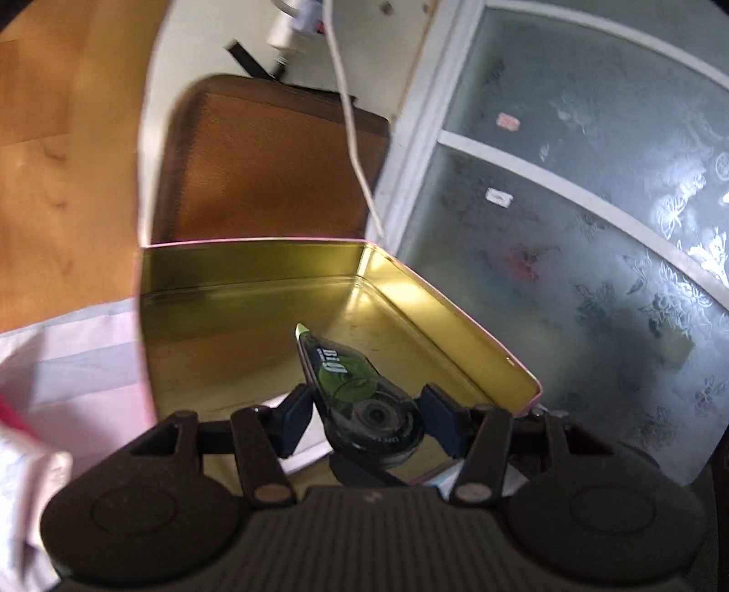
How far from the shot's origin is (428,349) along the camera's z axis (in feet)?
1.332

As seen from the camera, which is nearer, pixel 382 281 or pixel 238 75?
pixel 238 75

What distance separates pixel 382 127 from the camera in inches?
19.76

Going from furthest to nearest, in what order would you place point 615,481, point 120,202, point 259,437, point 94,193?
point 120,202 → point 94,193 → point 259,437 → point 615,481

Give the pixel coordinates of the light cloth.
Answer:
(73,364)

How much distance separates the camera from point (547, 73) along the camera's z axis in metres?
0.355

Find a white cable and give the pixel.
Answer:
(356,155)

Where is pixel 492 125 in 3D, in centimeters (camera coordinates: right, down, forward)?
(18.1, -28.5, 43.9)

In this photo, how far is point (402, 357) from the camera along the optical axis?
387mm

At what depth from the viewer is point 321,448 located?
0.223m

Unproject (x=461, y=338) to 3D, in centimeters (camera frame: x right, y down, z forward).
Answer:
(9.8, 2.7, 37.1)

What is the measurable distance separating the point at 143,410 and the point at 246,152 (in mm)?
315

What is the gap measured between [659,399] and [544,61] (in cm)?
51.3

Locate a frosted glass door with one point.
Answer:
(583,219)

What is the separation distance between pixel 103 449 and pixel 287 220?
15.42 inches

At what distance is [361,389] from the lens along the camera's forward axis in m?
0.156

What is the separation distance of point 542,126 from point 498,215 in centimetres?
15.4

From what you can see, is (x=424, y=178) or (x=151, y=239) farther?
(x=424, y=178)

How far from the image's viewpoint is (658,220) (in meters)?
0.309

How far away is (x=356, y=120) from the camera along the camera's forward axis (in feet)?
1.488
